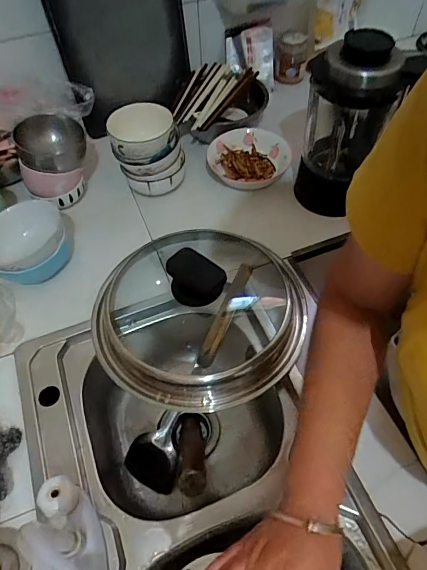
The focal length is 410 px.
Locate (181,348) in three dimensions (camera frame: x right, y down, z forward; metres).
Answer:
(-0.062, 0.123, 0.802)

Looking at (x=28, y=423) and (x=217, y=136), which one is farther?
(x=217, y=136)

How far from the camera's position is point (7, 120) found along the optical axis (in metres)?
0.818

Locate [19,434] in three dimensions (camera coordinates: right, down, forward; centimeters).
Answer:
(-27.2, 20.9, 58.0)

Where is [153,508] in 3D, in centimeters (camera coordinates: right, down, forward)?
(-9.6, 36.0, 66.7)

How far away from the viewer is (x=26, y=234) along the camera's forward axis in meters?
0.698

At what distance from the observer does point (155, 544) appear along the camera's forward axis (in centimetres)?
51.8

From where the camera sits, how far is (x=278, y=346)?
61.9cm

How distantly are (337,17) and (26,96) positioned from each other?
0.774 m

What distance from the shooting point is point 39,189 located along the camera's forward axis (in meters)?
0.786

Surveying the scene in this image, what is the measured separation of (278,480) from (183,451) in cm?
16.5

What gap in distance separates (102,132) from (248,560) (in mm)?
883

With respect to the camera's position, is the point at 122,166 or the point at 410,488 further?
the point at 122,166

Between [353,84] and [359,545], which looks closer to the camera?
[359,545]

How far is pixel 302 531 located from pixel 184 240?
505mm

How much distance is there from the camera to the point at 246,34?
1.024 meters

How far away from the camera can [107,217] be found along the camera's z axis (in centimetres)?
83.8

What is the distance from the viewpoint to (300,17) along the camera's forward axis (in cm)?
100.8

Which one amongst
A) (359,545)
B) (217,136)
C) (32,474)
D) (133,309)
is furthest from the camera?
(217,136)

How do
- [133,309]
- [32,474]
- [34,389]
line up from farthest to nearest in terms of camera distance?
[133,309], [34,389], [32,474]

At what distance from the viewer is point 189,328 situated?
0.797 metres

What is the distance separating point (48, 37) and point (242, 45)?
17.81 inches

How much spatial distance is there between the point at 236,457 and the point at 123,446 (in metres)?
0.198
